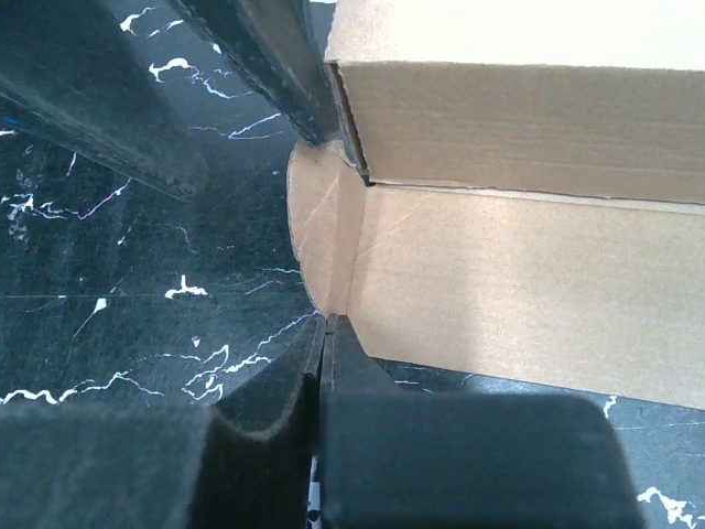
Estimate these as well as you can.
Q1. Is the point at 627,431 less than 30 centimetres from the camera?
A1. yes

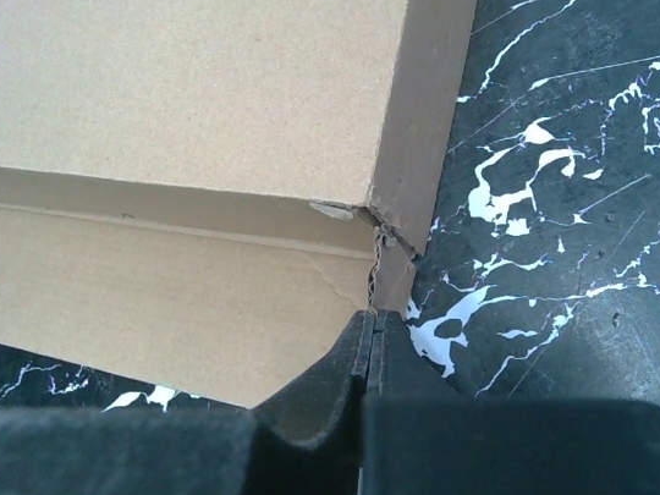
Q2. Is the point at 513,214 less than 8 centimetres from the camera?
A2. no

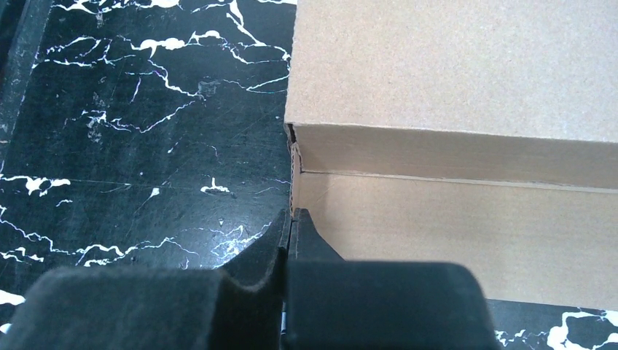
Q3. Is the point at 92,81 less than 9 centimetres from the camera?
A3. no

